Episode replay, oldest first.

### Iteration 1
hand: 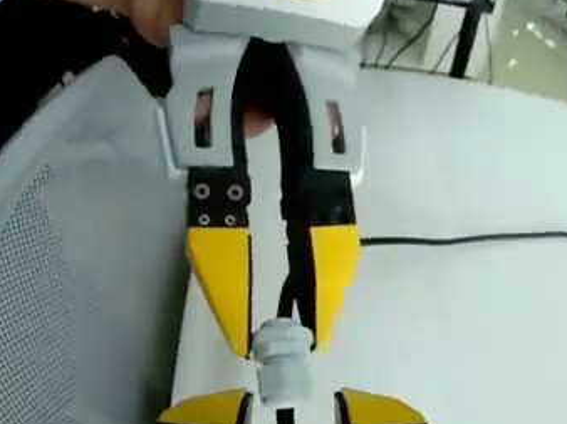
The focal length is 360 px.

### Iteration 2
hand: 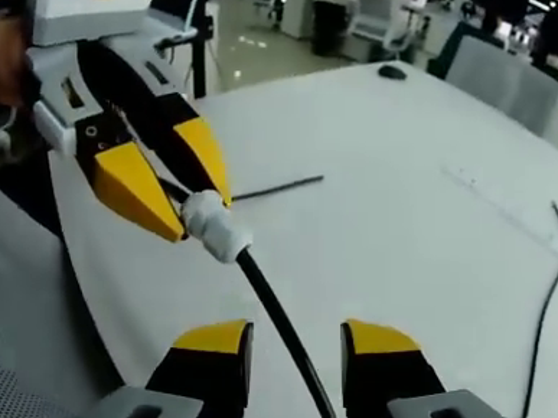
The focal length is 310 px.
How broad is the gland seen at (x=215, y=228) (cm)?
1.7
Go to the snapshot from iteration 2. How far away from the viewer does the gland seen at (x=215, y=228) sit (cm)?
11.6
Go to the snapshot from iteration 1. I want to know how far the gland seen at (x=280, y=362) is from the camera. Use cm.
11.2
